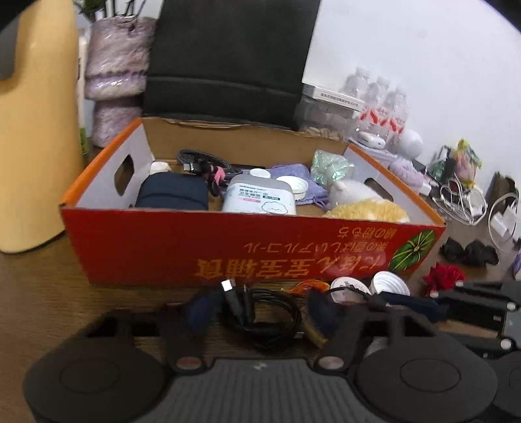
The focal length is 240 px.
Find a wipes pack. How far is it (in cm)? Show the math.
Position in the image: (260, 197)
Edge pixels: (226, 193), (293, 196)
Span in pixels = √((293 - 226)² + (196 - 193)²) = 67 px
True span ≈ 5.9 cm
Depth = focal length · true span / span in pixels = 240 · 5.9 / 67 = 21.1 cm
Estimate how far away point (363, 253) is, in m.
0.184
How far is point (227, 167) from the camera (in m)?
0.314
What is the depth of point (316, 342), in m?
0.145
